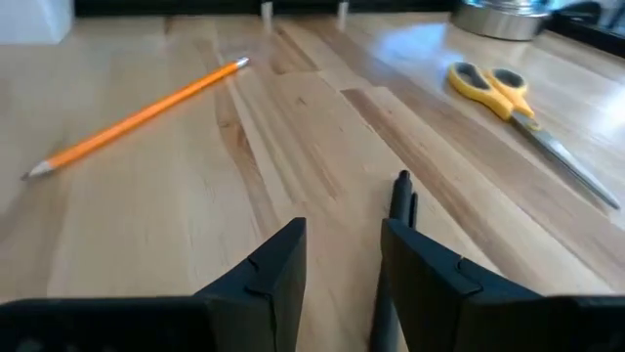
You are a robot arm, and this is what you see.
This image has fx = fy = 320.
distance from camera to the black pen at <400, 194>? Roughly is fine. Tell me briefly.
It's roughly 17 centimeters from the lens.
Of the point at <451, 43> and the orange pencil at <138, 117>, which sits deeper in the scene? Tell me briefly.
The point at <451, 43> is further away.
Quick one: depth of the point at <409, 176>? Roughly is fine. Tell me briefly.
Looks like 18 centimeters.
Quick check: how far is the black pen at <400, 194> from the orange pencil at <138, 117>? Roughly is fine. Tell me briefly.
Best guess: 17 centimeters.
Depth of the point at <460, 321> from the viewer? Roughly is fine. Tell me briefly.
6 centimeters or so.
